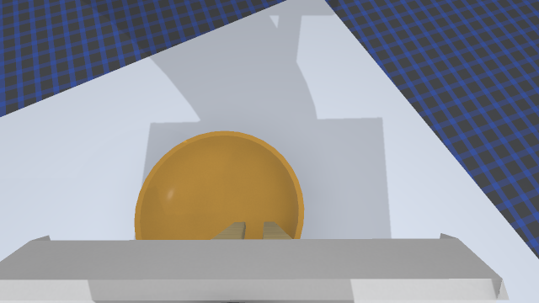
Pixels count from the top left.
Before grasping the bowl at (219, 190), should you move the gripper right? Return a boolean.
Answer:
False
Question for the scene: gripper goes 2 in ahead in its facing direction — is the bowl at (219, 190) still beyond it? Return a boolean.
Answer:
False
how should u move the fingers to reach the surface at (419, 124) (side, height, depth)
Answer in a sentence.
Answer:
Go 4.5 in right, 1.8 in up and 2.2 in forward.
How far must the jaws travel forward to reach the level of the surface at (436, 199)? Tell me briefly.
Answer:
0.9 in from the fingertips.
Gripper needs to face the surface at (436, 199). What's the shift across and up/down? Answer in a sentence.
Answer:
The move is 4.5 in right and 0.2 in up.
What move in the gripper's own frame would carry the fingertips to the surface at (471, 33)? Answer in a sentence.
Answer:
Move the gripper 6.8 in right, 4.4 in up and 4.2 in forward.
